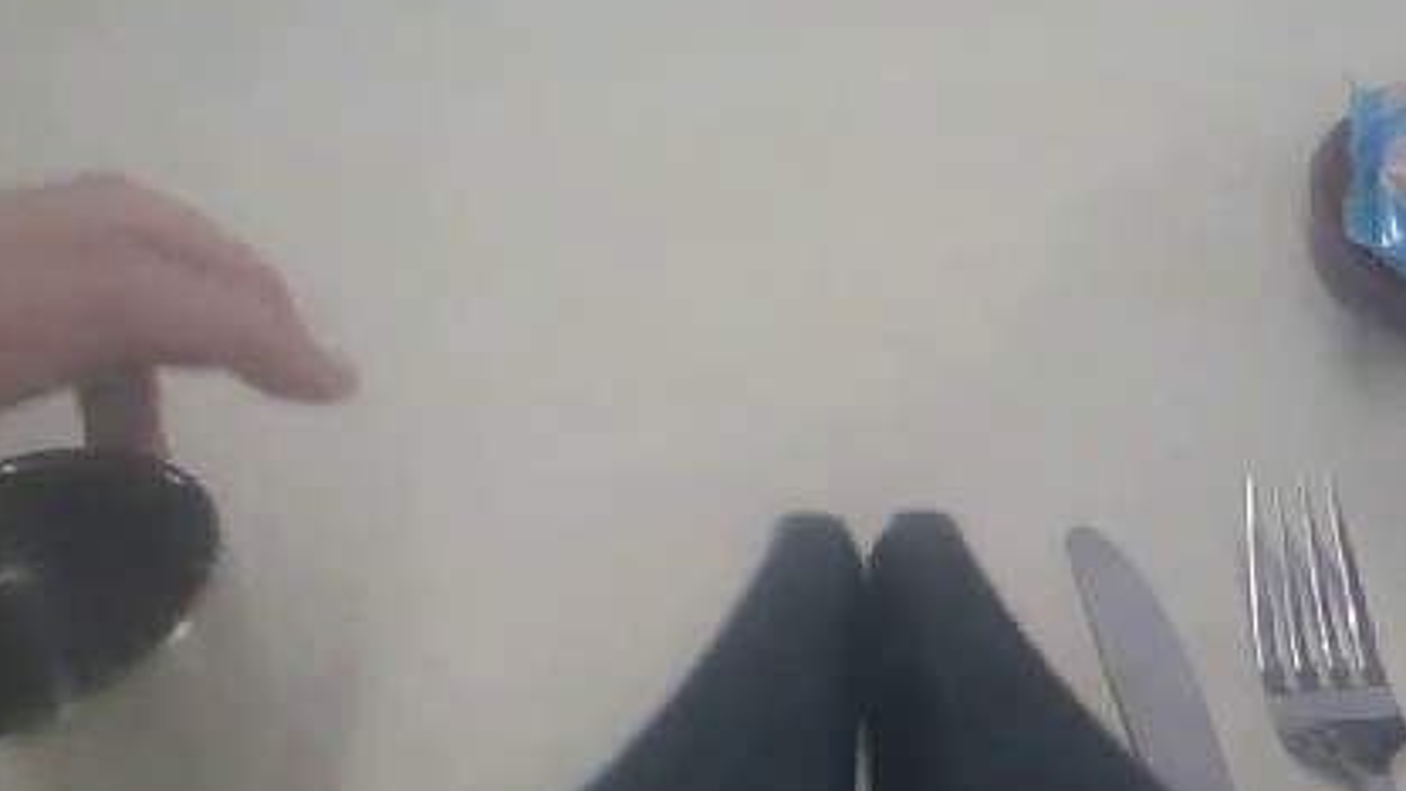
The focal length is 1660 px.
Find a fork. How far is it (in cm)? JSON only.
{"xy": [1329, 694], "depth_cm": 34.1}
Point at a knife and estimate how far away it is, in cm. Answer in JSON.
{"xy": [1147, 670], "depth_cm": 35.1}
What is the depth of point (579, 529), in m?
0.398
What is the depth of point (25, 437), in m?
0.430
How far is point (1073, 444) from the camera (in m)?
0.417
